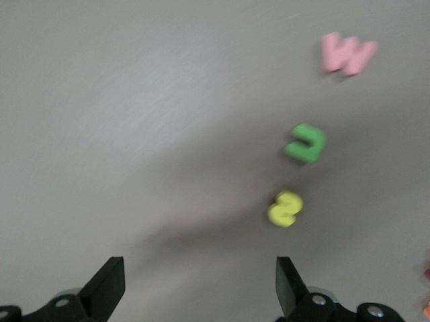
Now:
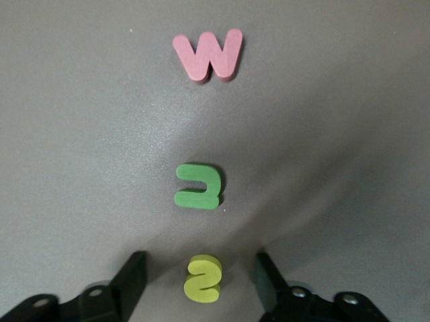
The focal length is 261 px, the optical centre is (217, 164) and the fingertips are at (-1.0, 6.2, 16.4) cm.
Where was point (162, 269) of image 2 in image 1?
[254, 195]
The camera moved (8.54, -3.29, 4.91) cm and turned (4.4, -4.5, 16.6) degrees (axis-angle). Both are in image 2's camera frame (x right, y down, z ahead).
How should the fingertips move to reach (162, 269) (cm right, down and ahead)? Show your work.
In image 1: (254, 195)
Lens distortion: small
Corrected for the turn = (254, 195) rotated by (-4.4, 4.5, -16.6) degrees = (286, 201)
Disparity in x = 286 - 162 = 124 px
Pixels from centre = 286 - 217 = 69 px
Depth = (focal length * move right - pixels from centre * move ahead) / disparity = (261 * 8.54 - 69 * 4.91) / 124 = (2228.94 - 338.79) / 124 = 1890.15 / 124 = 15.2 cm
Right of the camera = (x - centre x) * depth / focal length = (162 - 217) * 15.2 / 261 = -3.2 cm
Down from the camera = (y - centre y) * depth / focal length = (269 - 164) * 15.2 / 261 = 6.1 cm
Offset = (right, down, depth) - fingertips = (-3.2, 6.1, 15.2) - (-1.0, 6.2, 16.4) = (-2.2, -0.1, -1.2) cm
Between the fingers? maybe
